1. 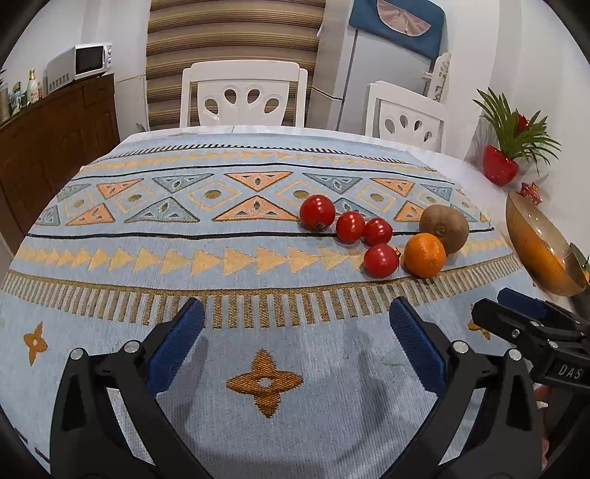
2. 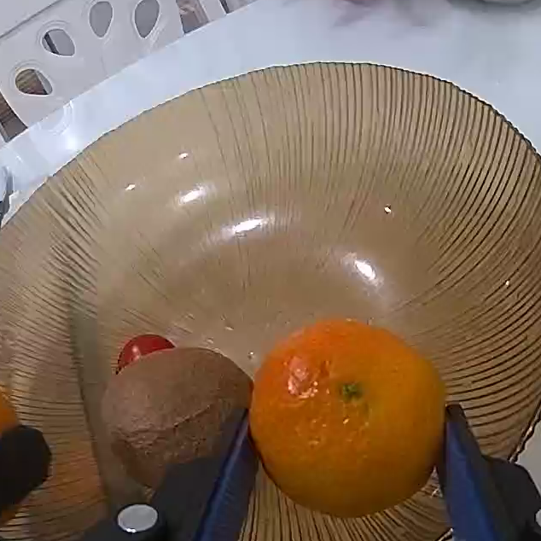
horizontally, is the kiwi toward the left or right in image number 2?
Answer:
left
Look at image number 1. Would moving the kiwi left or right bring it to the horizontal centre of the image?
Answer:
left
